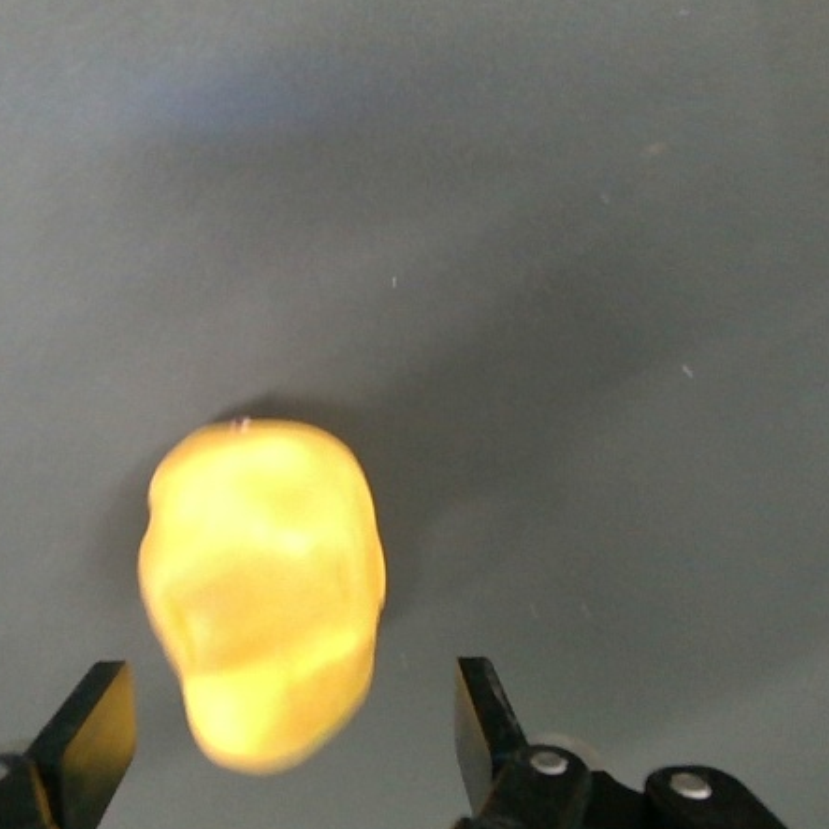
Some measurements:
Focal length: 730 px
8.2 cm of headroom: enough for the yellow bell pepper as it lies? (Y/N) Y
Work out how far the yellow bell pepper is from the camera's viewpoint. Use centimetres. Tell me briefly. 16.5 cm.
